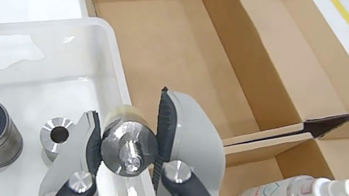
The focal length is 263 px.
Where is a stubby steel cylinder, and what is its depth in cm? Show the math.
Location: (125, 156)
Edges: (102, 162), (147, 126)
Span in pixels = sqrt((147 - 102)^2 + (162 - 126)^2) = 58 px
Physical span: about 2.5 cm
Depth = focal length * physical span / span in pixels = 263 * 2.5 / 58 = 11.3 cm
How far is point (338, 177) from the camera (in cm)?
28.2
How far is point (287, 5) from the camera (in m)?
0.519
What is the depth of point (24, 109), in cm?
32.2
